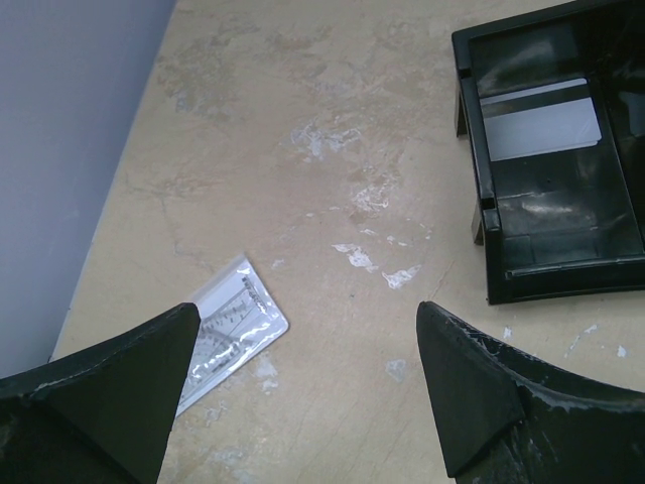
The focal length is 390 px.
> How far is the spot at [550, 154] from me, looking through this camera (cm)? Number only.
29.7
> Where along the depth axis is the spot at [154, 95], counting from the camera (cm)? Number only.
43.6
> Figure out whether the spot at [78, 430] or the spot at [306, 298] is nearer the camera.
spot at [78, 430]
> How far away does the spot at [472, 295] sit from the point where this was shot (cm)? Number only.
29.4
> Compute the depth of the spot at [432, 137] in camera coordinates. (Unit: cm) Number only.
33.0
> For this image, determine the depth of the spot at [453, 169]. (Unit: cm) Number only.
31.9
